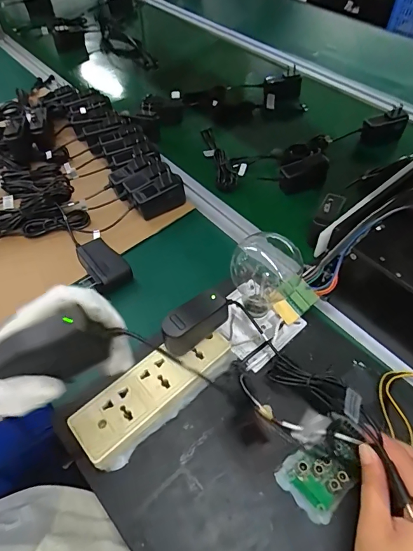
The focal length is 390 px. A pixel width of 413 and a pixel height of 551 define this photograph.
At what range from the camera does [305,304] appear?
1.451ft

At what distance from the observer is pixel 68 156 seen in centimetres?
64.8

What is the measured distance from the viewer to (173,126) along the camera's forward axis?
0.706 metres

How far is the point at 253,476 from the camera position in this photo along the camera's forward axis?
363 millimetres

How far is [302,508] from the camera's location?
349mm

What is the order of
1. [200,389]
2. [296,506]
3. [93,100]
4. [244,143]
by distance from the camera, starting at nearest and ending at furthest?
[296,506], [200,389], [93,100], [244,143]

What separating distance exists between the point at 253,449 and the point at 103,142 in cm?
51.3

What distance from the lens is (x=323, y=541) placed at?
13.20 inches

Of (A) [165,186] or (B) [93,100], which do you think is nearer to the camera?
(A) [165,186]

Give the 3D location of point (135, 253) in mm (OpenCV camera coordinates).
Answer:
(-99, -31, 535)

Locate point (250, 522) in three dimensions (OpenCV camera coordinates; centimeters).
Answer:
(3.7, 21.1, 34.2)

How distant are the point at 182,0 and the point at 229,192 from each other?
0.983 metres

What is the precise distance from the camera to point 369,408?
0.401 meters

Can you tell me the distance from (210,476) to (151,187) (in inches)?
14.63

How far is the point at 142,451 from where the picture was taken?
1.233ft

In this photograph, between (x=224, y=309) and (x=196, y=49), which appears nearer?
(x=224, y=309)

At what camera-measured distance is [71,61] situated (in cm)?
100.1

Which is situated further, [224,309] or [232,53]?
[232,53]

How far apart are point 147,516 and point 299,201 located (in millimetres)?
506

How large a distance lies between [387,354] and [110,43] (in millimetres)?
987

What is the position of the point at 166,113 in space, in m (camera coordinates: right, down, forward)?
(-0.075, -0.299, 0.703)

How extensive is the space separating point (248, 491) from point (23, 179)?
538 mm

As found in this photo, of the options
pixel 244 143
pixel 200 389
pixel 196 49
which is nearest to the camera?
pixel 200 389
